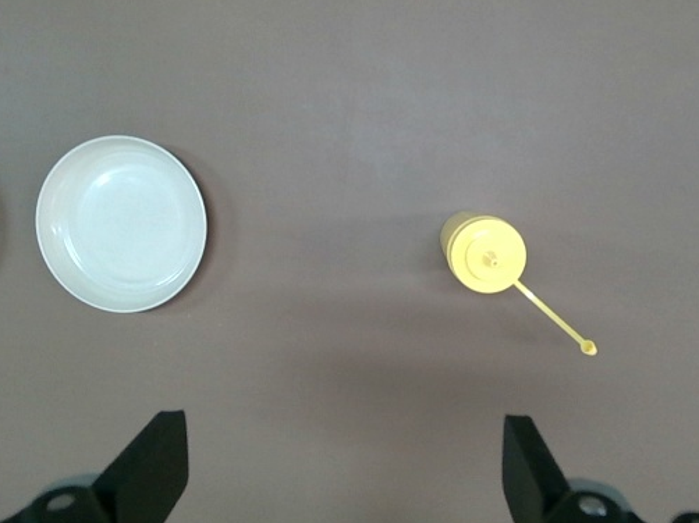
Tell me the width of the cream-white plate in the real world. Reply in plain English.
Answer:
I'd put it at 7.8 inches.
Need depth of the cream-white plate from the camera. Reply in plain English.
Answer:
Estimated at 24.3 inches.
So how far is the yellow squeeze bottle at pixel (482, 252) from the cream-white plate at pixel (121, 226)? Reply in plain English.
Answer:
Around 16.7 inches, point to point.
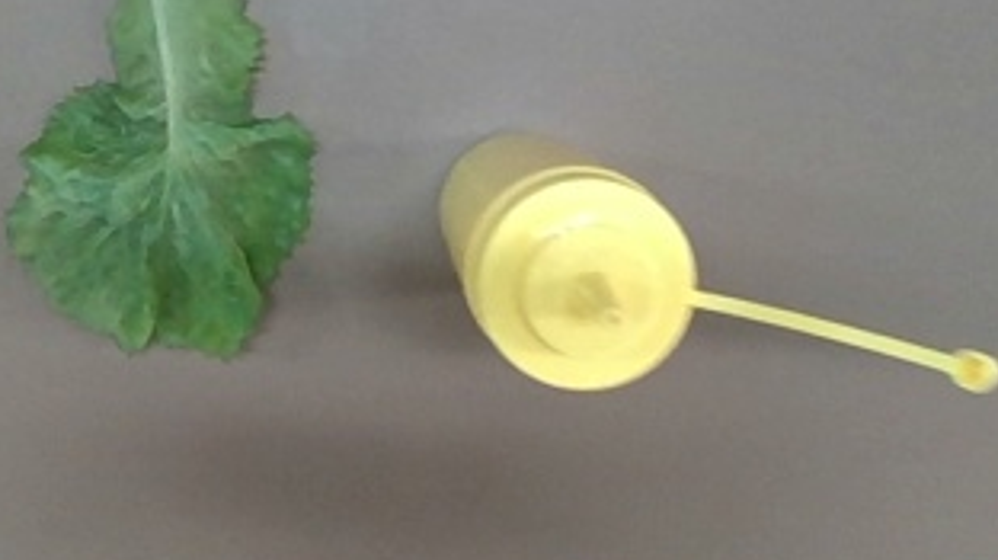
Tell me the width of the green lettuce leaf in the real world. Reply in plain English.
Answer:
I'd put it at 4.4 inches.
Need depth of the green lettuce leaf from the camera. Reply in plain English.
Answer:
Estimated at 19.5 inches.
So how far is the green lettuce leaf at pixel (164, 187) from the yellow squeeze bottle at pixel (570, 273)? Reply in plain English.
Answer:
Around 8.1 inches, point to point.
